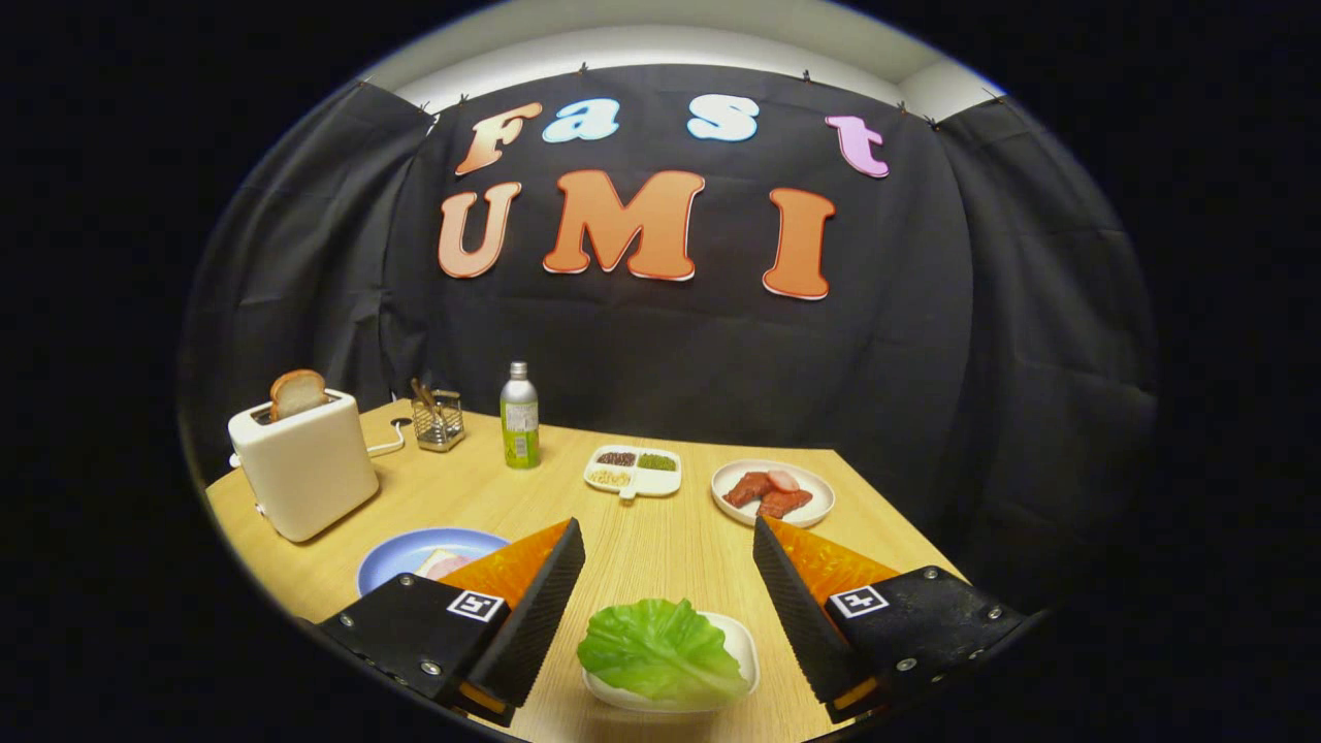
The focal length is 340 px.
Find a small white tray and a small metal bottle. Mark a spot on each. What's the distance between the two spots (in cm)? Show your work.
Small white tray: pixel (653, 483), depth ≈ 49.8 cm
Small metal bottle: pixel (520, 393), depth ≈ 48.6 cm
Gap across the image ≈ 25.9 cm
Depth gap = 49.8 - 48.6 = 1.2 cm
Total distance = √(gap across the image² + depth gap²) = √(25.9² + 1.2²) = 25.9 cm
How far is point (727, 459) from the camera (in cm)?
62.6
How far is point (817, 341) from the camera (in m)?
0.71
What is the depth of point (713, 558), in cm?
34.6
